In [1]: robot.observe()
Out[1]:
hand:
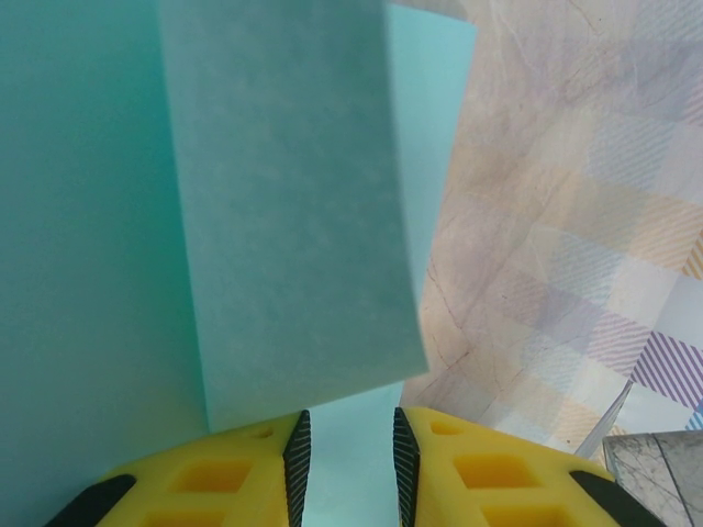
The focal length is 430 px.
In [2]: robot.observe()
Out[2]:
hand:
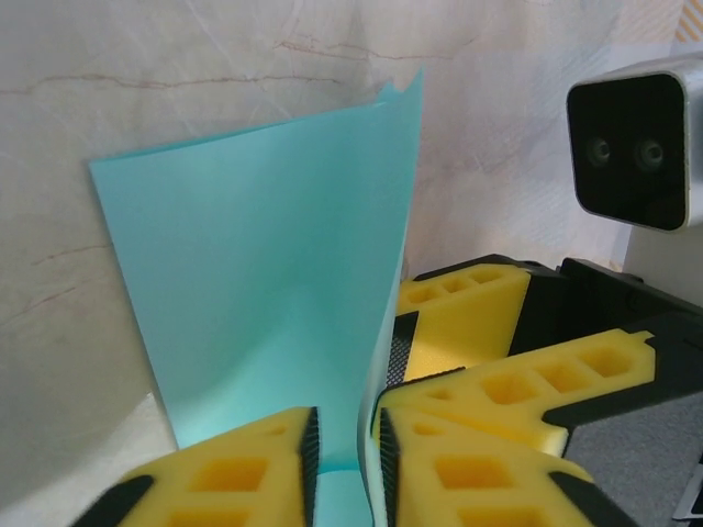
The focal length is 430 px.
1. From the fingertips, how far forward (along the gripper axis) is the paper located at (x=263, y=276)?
25 millimetres.
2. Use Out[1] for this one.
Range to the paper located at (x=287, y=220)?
67 millimetres.
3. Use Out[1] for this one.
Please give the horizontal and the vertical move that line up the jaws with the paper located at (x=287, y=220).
Left 10 millimetres / up 49 millimetres.
